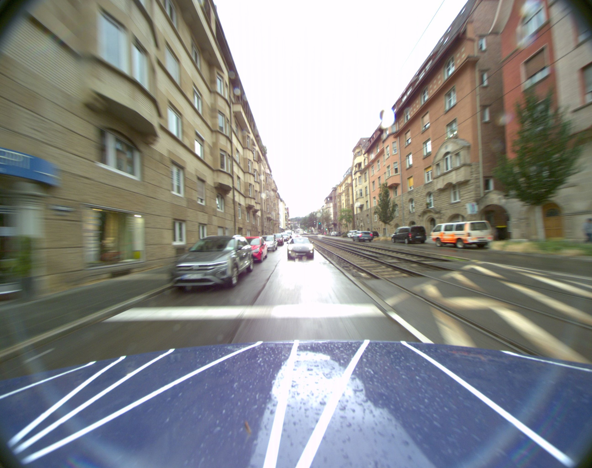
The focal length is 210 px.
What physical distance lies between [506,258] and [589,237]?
5384 mm

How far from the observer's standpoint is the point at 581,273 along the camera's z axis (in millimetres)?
6601

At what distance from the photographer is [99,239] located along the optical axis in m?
8.76

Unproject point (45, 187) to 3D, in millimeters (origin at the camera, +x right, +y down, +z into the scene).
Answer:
(-6287, -1223, 5196)

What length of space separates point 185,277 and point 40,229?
12.7 ft

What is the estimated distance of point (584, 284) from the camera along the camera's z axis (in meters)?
5.32

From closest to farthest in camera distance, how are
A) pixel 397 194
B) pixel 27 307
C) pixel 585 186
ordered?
1. pixel 27 307
2. pixel 585 186
3. pixel 397 194

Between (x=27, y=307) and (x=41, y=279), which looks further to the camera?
(x=41, y=279)

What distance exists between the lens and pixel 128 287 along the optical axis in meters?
6.70

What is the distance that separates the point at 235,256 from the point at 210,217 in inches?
411

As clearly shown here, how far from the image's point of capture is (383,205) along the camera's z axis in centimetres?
2941

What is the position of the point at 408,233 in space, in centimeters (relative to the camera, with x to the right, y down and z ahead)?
(1159, -28, 2163)

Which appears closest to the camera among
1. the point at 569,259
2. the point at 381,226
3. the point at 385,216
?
the point at 569,259

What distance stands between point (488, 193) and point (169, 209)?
24084mm

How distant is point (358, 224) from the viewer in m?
55.4

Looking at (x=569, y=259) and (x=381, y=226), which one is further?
(x=381, y=226)

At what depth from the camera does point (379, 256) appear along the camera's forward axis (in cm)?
1241

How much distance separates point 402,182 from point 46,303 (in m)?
36.2

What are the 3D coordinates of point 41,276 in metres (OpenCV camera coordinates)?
(-6.55, 1.03, 5.33)

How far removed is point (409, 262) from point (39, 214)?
13508mm

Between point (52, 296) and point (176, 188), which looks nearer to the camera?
point (52, 296)

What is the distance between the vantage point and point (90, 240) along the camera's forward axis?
697cm

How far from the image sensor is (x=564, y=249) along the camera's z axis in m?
9.55
